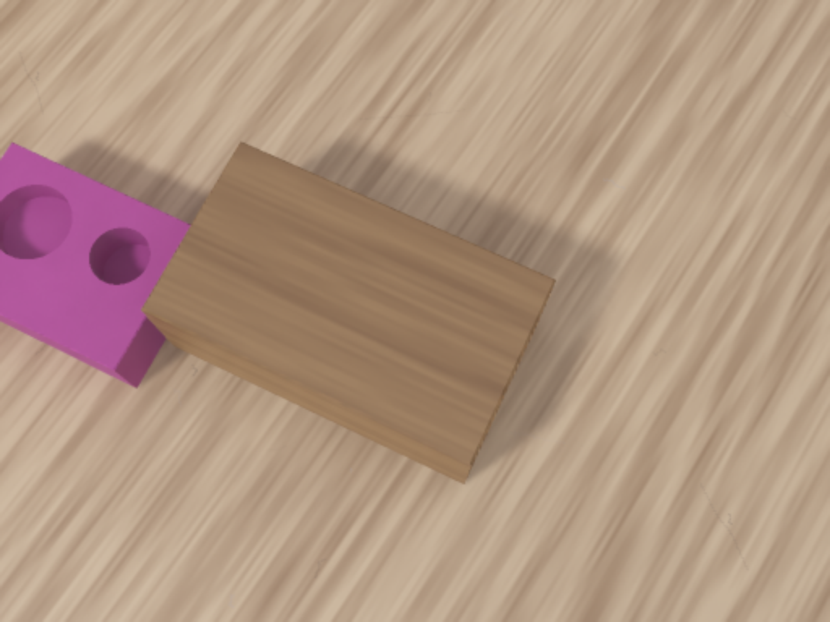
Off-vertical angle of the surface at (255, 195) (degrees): 90°
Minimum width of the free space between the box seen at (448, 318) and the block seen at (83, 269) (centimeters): 0.4 cm
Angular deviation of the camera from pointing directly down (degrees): 18°
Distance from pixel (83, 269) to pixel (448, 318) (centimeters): 13.5 cm
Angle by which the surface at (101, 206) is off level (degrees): 0°
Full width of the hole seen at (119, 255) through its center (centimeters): 2.2 cm
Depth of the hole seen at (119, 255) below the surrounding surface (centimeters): 1.7 cm
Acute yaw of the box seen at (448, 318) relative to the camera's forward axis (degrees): 64°
